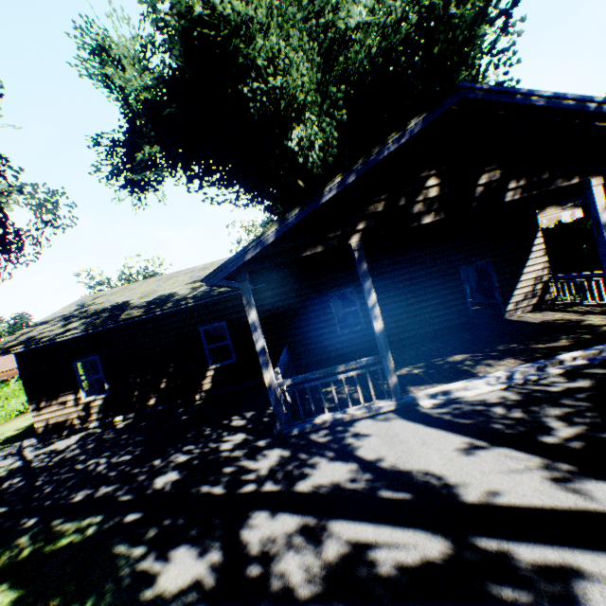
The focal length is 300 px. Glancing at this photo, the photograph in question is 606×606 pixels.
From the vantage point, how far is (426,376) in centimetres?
750

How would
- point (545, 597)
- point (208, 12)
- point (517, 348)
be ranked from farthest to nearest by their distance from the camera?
point (208, 12) → point (517, 348) → point (545, 597)

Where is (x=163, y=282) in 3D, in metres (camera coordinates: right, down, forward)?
(-6.68, -0.97, 14.50)

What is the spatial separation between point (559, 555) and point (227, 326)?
10.2 meters

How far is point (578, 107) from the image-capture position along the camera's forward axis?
5641 mm

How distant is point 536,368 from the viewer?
6191mm

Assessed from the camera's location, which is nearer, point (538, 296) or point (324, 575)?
point (324, 575)

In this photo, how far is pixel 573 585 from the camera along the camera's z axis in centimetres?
245

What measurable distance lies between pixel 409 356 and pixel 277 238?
232 inches

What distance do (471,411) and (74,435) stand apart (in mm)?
13335

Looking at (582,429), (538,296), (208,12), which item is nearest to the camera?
(582,429)

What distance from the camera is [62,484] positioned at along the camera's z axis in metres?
7.14

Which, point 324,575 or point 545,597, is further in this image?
point 324,575

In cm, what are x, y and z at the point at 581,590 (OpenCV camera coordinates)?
(221, 227, 240)

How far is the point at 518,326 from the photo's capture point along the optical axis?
968 cm

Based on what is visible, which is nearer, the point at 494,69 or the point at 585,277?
the point at 494,69

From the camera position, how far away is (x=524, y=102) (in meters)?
5.65

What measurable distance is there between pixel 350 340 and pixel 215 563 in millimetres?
8405

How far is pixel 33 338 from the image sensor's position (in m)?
10.9

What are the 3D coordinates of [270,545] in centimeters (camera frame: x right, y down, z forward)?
(-40, 294, 367)

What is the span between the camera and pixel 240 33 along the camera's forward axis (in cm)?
1469

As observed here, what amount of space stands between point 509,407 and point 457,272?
274 inches

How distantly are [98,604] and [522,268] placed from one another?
1381 cm
